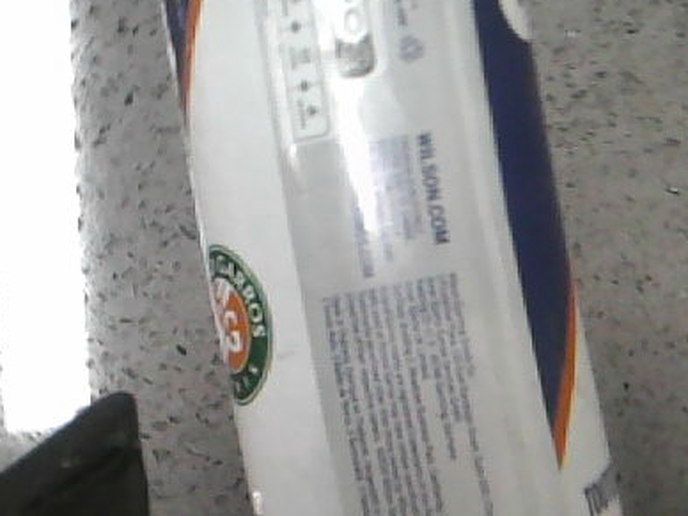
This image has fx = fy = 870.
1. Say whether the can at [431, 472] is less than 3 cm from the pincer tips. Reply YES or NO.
YES
